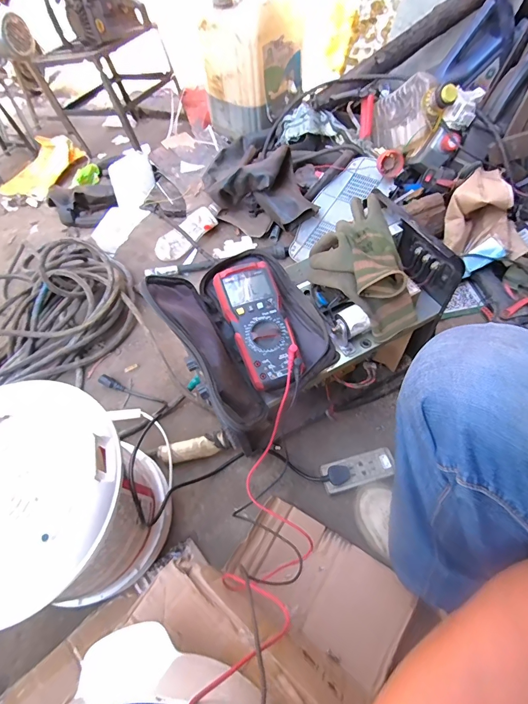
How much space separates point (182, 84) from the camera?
1.58 m

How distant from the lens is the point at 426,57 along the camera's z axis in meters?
1.20

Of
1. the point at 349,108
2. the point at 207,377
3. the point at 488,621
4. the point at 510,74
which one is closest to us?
the point at 488,621

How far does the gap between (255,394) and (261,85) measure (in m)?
0.99

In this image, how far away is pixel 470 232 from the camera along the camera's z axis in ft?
2.91

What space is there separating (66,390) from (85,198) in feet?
3.59

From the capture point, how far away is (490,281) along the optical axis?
0.86m

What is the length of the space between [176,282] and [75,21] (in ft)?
4.46

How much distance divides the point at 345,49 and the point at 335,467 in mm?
1438

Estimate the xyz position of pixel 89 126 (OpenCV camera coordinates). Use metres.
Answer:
(-0.858, -1.107, 1.843)

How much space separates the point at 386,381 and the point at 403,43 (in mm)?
926

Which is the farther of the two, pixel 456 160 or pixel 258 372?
pixel 456 160

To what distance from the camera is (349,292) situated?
0.56 meters

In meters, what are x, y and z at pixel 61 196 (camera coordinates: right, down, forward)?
(-0.766, -0.590, 1.420)

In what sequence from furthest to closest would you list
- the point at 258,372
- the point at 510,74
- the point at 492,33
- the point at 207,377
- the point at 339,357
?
the point at 492,33, the point at 510,74, the point at 339,357, the point at 258,372, the point at 207,377

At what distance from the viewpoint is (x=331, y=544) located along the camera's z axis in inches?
23.69

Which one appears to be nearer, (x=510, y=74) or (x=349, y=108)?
(x=510, y=74)

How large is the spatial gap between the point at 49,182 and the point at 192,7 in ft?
2.84

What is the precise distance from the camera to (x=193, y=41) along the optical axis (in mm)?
1433

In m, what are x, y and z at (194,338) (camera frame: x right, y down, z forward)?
(-0.088, -0.017, 0.472)

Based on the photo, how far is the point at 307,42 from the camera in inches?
55.22

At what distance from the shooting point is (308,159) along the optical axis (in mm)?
1062

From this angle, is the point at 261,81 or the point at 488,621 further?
the point at 261,81
